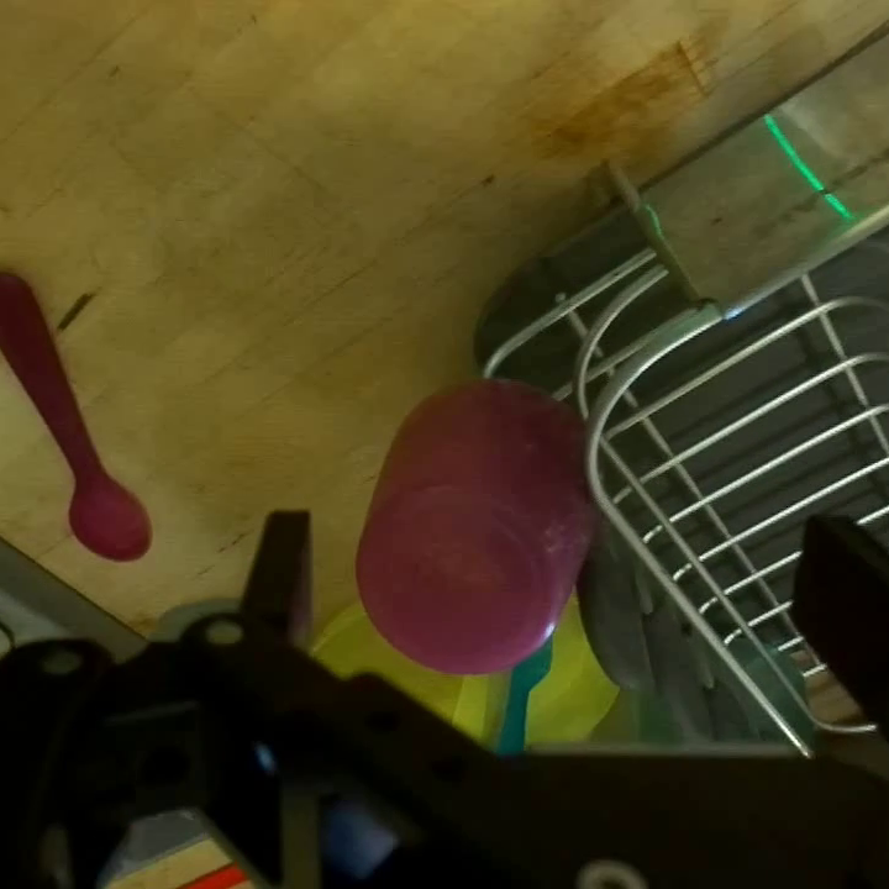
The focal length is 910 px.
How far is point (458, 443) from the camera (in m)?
0.266
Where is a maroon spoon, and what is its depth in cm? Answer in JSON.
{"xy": [111, 529], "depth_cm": 41.9}
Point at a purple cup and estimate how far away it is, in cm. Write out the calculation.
Pixel: (479, 514)
Edge pixels: (374, 492), (581, 561)
Size in the image = √((581 − 374)² + (561 − 492)²) = 218 px
Physical size ≈ 6.3 cm
Distance = focal length × physical size ÷ size in the image = 910 × 6.3 ÷ 218 = 26.3 cm
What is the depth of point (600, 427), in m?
0.259
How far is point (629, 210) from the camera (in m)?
0.302
